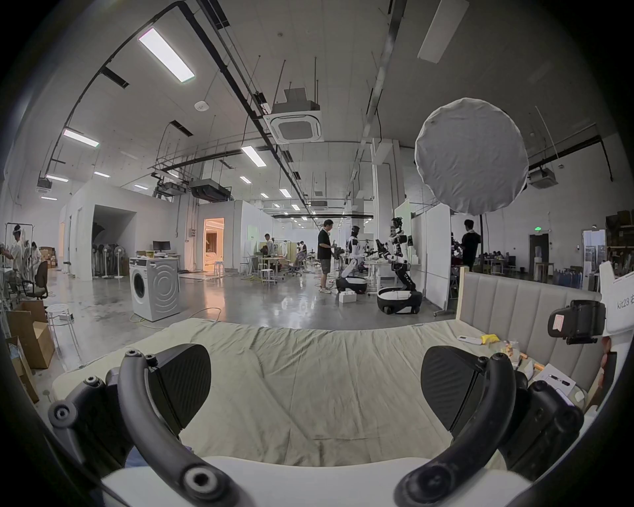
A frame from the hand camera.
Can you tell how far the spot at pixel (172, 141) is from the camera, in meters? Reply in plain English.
From where the picture was taken, the spot at pixel (172, 141) is about 5.006 meters away.

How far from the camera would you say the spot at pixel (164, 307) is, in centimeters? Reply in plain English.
From the lens, the spot at pixel (164, 307) is about 196.3 centimeters away.

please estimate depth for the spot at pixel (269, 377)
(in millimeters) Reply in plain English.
The z-distance from the camera to the spot at pixel (269, 377) is 611 millimeters.

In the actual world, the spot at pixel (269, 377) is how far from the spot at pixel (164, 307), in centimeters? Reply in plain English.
The 3D distance between the spot at pixel (269, 377) and the spot at pixel (164, 307) comes to 236.1 centimeters.

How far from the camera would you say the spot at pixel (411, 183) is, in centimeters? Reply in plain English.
The spot at pixel (411, 183) sits 610.3 centimeters from the camera.

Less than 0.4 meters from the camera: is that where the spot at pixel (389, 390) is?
No.

